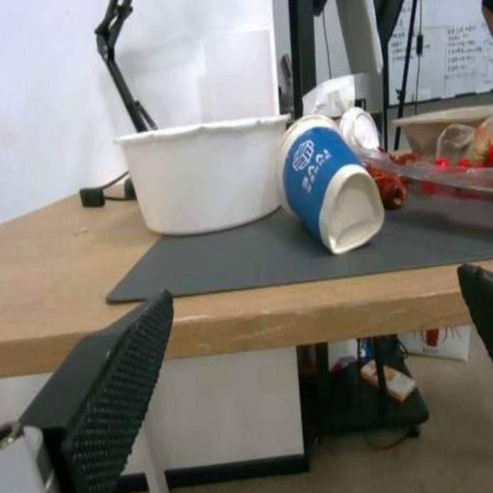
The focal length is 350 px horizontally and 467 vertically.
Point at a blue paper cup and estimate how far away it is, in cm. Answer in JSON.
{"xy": [328, 190], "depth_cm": 28.5}
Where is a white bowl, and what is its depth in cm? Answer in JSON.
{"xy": [203, 178], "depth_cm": 36.4}
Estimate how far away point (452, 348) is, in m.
1.42
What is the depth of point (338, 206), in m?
0.29
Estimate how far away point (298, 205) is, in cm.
32.9
